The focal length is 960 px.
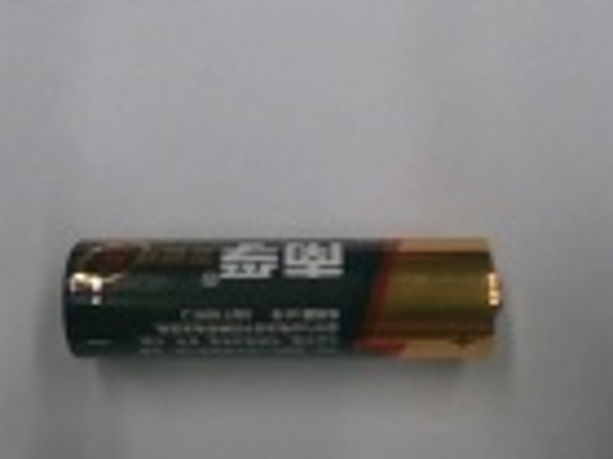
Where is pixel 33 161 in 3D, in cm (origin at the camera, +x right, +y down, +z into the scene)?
(-3.6, -0.9, 12.5)

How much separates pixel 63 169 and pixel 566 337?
2.65 inches

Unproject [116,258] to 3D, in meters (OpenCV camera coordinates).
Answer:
(-0.022, 0.003, 0.109)

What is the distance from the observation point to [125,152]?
0.12 metres

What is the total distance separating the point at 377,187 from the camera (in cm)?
12.3

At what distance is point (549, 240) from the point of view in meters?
0.12

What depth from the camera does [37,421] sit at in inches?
4.60

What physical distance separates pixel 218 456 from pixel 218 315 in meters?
0.02

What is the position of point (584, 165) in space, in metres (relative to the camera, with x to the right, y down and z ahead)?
(0.036, -0.008, 0.124)

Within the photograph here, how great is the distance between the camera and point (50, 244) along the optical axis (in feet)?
0.40

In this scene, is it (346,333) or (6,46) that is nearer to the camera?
(346,333)

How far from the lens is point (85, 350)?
0.11 m

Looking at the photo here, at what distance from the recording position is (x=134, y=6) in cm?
13.0

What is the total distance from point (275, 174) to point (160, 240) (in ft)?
0.07

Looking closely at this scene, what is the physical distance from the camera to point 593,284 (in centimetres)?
12.0

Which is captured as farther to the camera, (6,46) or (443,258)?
(6,46)

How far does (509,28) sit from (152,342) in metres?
0.06

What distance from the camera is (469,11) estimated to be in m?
0.13

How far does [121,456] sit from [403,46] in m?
0.06

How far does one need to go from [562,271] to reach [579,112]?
0.84 inches
